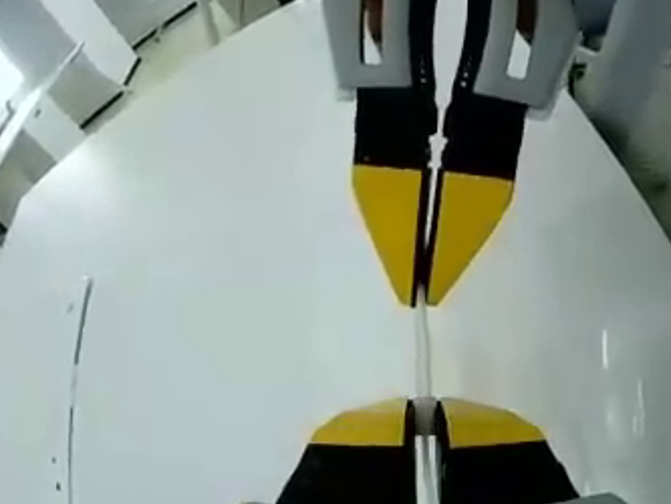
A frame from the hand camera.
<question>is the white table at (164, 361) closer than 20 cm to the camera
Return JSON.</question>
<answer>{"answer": false}</answer>
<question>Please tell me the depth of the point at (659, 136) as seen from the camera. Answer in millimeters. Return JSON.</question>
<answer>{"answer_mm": 215}</answer>
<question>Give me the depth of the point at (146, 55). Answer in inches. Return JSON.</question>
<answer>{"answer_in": 163.7}</answer>
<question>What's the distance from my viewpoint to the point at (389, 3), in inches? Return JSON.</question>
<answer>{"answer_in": 4.2}</answer>
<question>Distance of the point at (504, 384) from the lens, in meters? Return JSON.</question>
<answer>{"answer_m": 0.218}</answer>
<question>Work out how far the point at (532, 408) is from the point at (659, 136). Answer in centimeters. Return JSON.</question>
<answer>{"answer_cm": 19.6}</answer>
